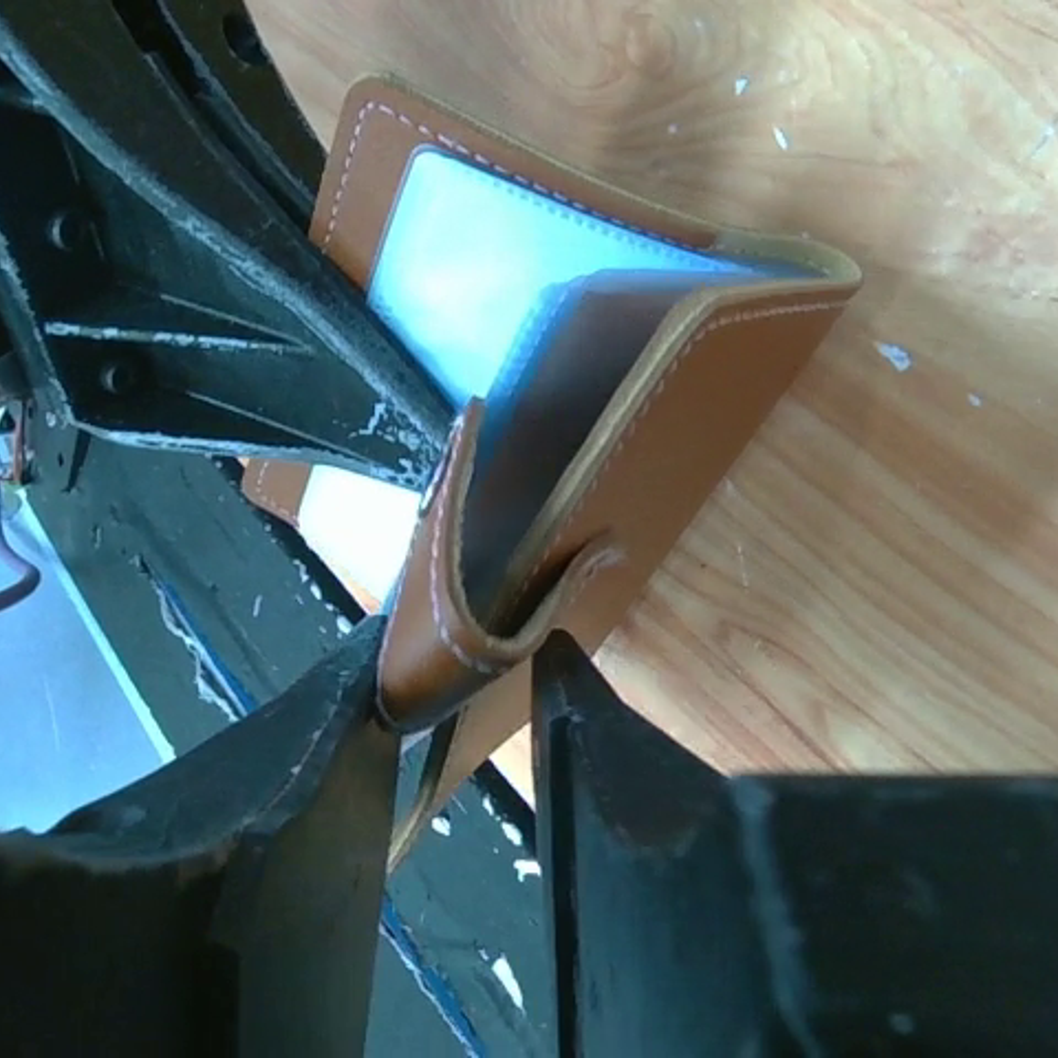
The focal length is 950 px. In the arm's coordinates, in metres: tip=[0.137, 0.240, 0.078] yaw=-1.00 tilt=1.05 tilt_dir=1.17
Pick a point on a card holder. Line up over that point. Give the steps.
Card holder: pixel (671, 362)
Where the gripper would land: (698, 590)
Error right in the image ≈ 0.035 m, ignoring height (the point only appears left of the landing spot because of the viewpoint)
Error up in the image ≈ 0.041 m
Image right, in the arm's axes = (cos(yaw), sin(yaw)) = (cos(-1.00), sin(-1.00)) = (0.540, -0.841)
Image up, in the arm's axes = (-sin(yaw), cos(yaw)) = (0.841, 0.540)
Move = error right × image right + error up × image up = 0.035 × (0.540, -0.841) + 0.041 × (0.841, 0.540) = (0.053, -0.007) m
Target = tip + move = (0.137, 0.240) + (0.053, -0.007) = (0.190, 0.233) m
Distance to move = √(0.053² + (-0.007)²) = 0.053 m
Lined up to begin with (within 0.02 m)? 0.053 ≥ 0.02, so no
